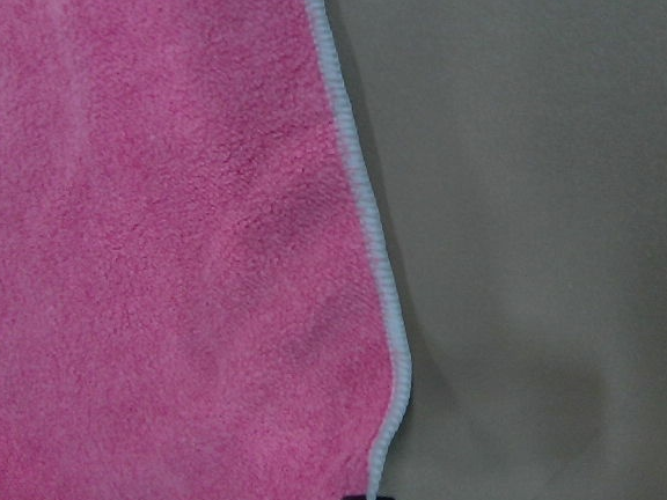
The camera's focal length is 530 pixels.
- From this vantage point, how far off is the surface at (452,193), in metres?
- Its depth is about 0.163 m.
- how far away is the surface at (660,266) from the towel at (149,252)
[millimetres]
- It's about 169 mm.
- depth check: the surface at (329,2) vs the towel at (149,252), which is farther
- The towel at (149,252), by depth.
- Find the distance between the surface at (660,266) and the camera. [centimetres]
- Its depth is about 14.5 cm.
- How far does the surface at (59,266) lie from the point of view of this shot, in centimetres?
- 22.2 cm from the camera.
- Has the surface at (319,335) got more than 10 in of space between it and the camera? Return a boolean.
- false
